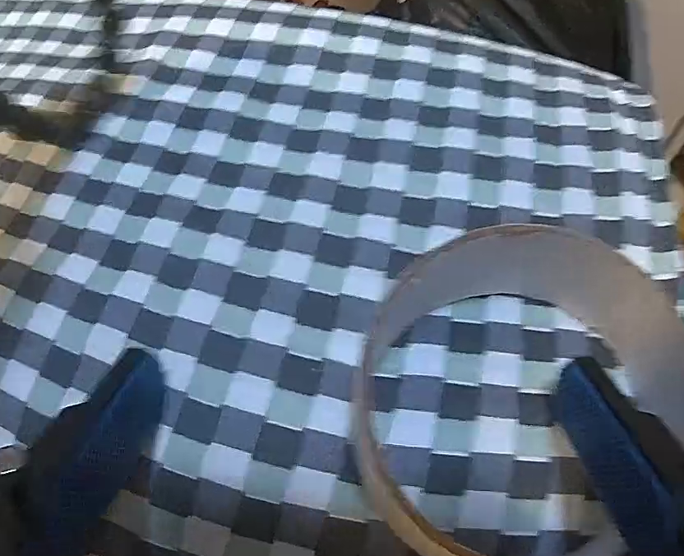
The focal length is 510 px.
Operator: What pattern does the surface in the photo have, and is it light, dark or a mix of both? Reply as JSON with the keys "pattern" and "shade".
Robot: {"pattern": "checked", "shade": "mix of both"}
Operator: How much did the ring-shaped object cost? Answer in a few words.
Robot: Can't tell from the photo.
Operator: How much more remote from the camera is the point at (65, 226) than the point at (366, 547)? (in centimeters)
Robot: 3.7 cm, approximately.
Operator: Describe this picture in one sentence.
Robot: Two dark blue gripper fingers reach over a table with a checked covering, with a greyish ring-shaped object at the right.
